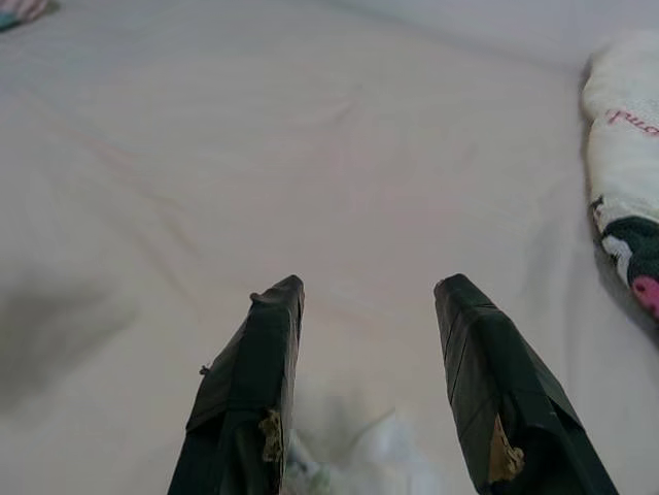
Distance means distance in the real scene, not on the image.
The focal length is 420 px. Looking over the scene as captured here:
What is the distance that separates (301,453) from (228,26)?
2.526ft

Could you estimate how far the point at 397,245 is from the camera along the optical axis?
421 millimetres

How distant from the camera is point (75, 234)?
0.407 meters

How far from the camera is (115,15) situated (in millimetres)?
794

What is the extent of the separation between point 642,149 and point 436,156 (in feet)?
0.765

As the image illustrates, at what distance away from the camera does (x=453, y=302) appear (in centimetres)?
9.1

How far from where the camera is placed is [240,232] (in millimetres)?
420

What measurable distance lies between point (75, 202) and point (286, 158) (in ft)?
0.762

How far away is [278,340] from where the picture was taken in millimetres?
73

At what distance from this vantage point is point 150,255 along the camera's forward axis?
396 millimetres

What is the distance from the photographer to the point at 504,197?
1.569 feet

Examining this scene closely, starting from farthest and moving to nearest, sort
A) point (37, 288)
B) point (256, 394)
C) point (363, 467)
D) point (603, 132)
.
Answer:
point (603, 132)
point (37, 288)
point (363, 467)
point (256, 394)

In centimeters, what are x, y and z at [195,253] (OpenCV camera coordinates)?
(-13.1, 0.9, 40.0)

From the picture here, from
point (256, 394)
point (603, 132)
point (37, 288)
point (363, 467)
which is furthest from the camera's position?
point (603, 132)

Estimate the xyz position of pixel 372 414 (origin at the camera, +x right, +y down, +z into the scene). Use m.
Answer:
(0.031, 0.128, 0.312)

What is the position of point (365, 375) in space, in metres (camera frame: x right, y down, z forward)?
(0.027, 0.105, 0.330)

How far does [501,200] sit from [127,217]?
408 millimetres

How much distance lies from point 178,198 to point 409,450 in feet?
1.081

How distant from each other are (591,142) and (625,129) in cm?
3.8

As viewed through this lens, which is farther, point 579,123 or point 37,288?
point 579,123

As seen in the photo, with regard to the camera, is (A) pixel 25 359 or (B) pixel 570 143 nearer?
(A) pixel 25 359

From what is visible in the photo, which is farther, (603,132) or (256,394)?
(603,132)

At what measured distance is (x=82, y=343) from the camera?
33.7cm
